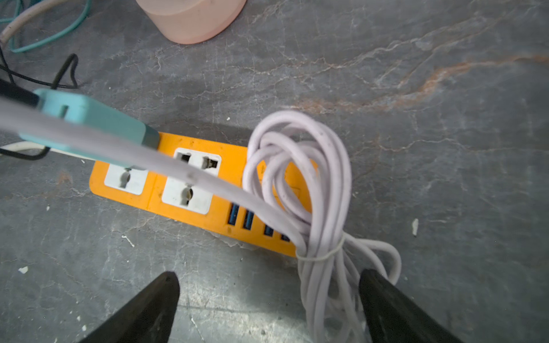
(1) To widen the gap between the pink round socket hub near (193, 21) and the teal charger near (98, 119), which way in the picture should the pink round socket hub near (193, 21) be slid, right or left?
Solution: right
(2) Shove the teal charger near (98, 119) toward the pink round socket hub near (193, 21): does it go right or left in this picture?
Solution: right
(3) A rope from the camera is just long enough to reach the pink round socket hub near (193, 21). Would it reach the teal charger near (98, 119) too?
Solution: yes
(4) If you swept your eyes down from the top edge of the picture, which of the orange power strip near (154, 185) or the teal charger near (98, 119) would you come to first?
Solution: the teal charger
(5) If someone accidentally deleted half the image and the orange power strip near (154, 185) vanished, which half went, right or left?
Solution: left
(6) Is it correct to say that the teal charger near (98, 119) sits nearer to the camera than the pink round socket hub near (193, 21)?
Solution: yes
